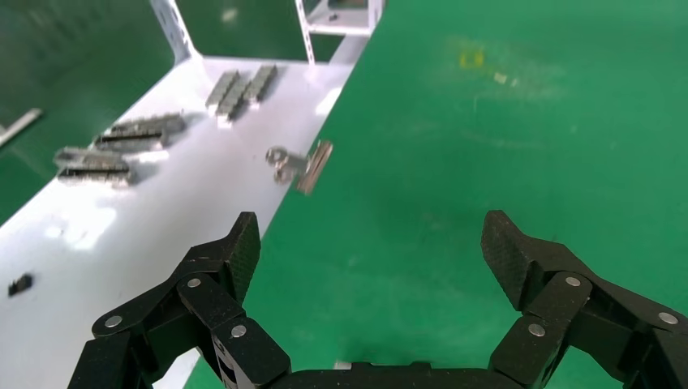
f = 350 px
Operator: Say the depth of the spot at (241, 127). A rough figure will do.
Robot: ~57 cm
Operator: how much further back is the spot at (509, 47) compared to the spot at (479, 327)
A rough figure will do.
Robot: ~22 cm
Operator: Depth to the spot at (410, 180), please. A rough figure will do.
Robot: ~35 cm
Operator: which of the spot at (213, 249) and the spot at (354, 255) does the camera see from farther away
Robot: The spot at (354, 255)
